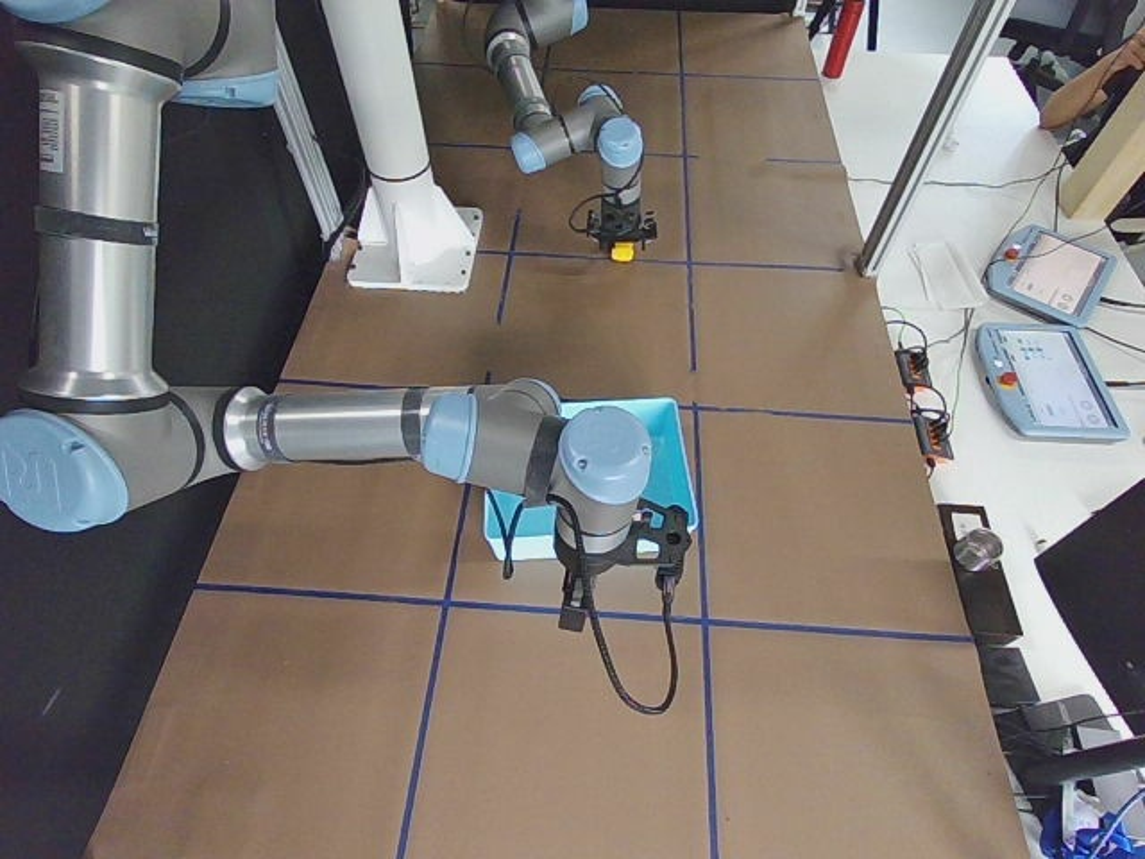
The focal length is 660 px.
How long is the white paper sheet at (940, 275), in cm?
22.3
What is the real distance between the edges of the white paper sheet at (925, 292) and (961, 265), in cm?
11.4
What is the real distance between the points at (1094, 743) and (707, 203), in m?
1.250
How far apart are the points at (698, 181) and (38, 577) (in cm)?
150.1
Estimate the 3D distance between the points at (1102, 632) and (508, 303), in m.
1.125
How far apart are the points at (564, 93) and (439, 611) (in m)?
0.930
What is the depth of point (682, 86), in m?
1.886
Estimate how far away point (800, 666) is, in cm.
97.0
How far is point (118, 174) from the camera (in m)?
0.558
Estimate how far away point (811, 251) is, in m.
1.495
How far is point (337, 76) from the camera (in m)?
1.137
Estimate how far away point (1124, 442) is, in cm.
130.8
